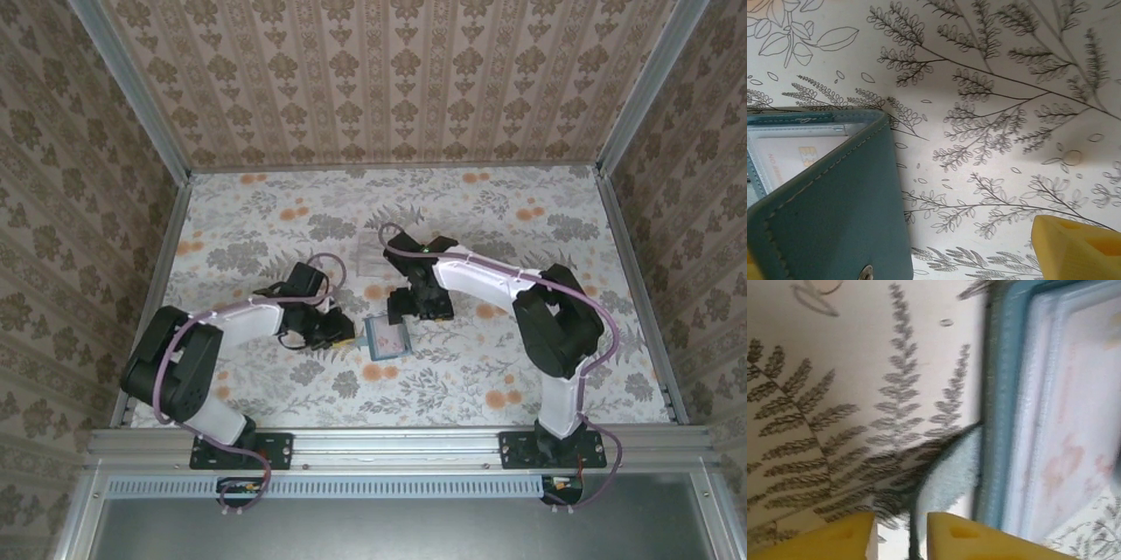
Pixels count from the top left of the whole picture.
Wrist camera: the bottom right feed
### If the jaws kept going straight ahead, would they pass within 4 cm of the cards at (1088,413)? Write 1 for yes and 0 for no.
0

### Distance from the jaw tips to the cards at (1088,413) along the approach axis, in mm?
about 43 mm

